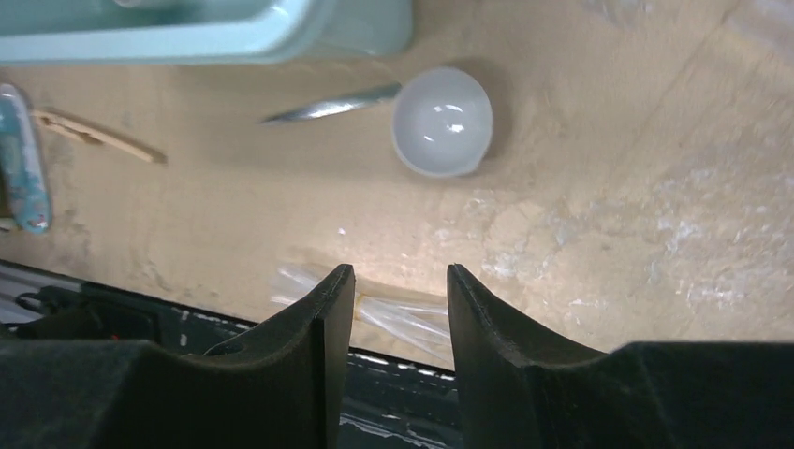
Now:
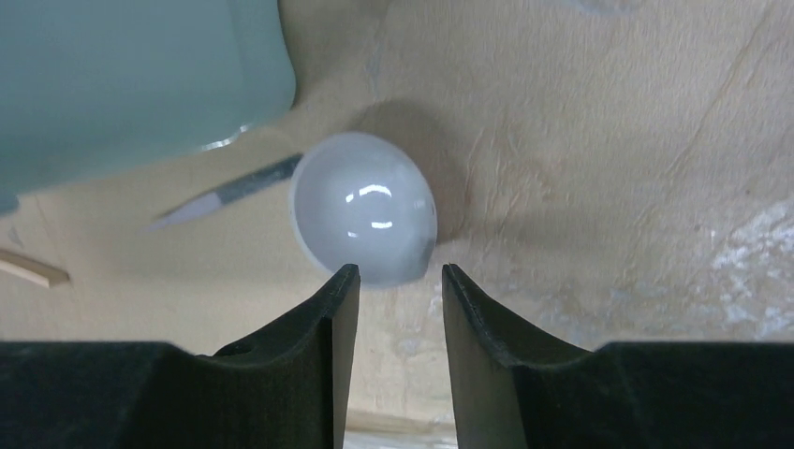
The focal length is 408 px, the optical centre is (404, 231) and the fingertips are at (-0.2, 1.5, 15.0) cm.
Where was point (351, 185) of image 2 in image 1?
[438, 104]
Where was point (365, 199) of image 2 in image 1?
[447, 114]
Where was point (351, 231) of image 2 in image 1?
[429, 136]
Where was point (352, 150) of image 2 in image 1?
[448, 79]
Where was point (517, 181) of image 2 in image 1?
[544, 122]
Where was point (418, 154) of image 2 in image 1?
[488, 92]
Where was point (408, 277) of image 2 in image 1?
[462, 171]
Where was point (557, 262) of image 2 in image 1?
[559, 180]
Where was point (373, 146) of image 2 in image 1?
[463, 79]
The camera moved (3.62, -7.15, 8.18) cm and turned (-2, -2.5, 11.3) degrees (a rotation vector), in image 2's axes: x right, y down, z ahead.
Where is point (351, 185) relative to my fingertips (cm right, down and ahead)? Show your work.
In image 1: (438, 104)
Lens distortion: small
Corrected for the turn = (438, 104) rotated by (2, 2.5, -11.3) degrees = (429, 82)
Parallax in y = 82 − 185 = -103 px
Pixels from centre = 82 − 231 = -149 px
Depth = (focal length × move down − pixels from centre × move ahead) ÷ parallax = (408 × (-7.15) − (-149) × 8.18) ÷ (-103) = (-2917.2 − (-1218.82)) ÷ (-103) = -1698.38 ÷ (-103) = 16.5 cm
Right of the camera = (x − centre x) × depth ÷ focal length = (351 − 404) × 16.5 ÷ 408 = -2.1 cm
Down from the camera = (y − centre y) × depth ÷ focal length = (185 − 231) × 16.5 ÷ 408 = -1.9 cm
From the fingertips = (right, down, depth) − fingertips = (-2.1, -1.9, 16.5) − (-0.2, 1.5, 15.0) = (-1.9, -3.4, 1.5) cm
Would closing now pinch that exact spot? no
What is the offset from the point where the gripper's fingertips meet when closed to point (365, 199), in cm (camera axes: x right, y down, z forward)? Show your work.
In image 1: (447, 114)
Lens distortion: small
Corrected for the turn = (447, 114) rotated by (2, 2.5, -11.3) degrees = (440, 90)
Parallax in y = 90 − 199 = -109 px
Pixels from centre = 90 − 231 = -141 px
Depth = (focal length × move down − pixels from centre × move ahead) ÷ parallax = (408 × (-7.15) − (-141) × 8.18) ÷ (-109) = (-2917.2 − (-1153.38)) ÷ (-109) = -1763.82 ÷ (-109) = 16.2 cm
Right of the camera = (x − centre x) × depth ÷ focal length = (365 − 404) × 16.2 ÷ 408 = -1.5 cm
Down from the camera = (y − centre y) × depth ÷ focal length = (199 − 231) × 16.2 ÷ 408 = -1.3 cm
From the fingertips = (right, down, depth) − fingertips = (-1.5, -1.3, 16.2) − (-0.2, 1.5, 15.0) = (-1.3, -2.8, 1.2) cm
Would closing now pinch that exact spot? no
